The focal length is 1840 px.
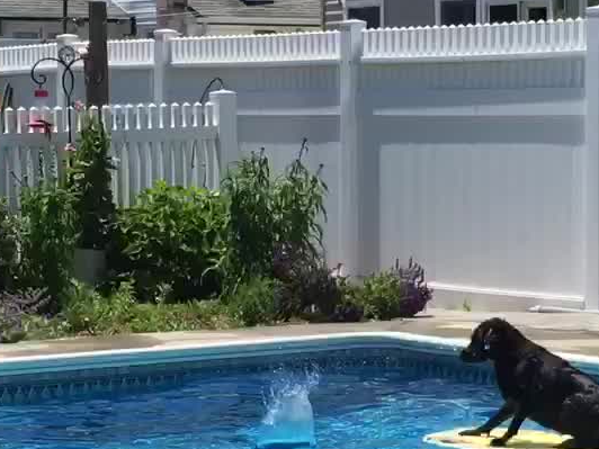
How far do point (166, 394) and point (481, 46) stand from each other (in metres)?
4.40

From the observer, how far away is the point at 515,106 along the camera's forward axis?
49.0 ft

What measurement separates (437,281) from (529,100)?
1927 millimetres

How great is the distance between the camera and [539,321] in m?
14.2

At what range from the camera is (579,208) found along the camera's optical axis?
14521mm

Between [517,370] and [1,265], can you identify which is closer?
[517,370]

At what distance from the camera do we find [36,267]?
46.7 feet

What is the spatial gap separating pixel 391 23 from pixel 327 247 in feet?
48.4

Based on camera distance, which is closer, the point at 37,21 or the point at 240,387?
the point at 240,387

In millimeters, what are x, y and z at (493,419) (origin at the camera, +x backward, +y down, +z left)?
(-9780, 1042, -1037)

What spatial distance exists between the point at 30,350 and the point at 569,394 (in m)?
4.50

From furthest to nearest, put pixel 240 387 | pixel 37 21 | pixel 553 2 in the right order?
pixel 37 21 → pixel 553 2 → pixel 240 387

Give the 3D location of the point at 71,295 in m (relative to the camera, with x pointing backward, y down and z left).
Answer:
(-14.27, 0.55, 1.74)

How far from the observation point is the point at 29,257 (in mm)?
14237

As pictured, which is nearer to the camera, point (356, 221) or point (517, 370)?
point (517, 370)

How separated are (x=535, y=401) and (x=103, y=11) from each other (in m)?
10.3

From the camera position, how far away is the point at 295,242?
49.4ft

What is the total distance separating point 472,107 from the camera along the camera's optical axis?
15.3 metres

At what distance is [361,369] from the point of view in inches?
530

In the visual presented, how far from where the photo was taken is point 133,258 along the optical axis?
15.2 metres

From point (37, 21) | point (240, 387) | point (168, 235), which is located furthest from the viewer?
point (37, 21)

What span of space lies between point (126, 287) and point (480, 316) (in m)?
2.87

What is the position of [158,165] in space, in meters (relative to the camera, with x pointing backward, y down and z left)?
(-16.05, -0.50, 1.22)
